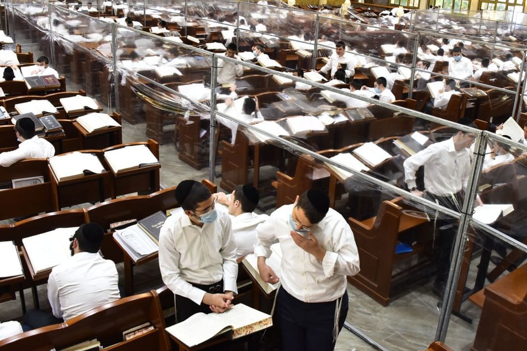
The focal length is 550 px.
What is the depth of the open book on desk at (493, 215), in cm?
332.4
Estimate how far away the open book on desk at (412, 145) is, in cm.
423.4
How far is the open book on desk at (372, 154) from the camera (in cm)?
436.7
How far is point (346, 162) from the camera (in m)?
4.332
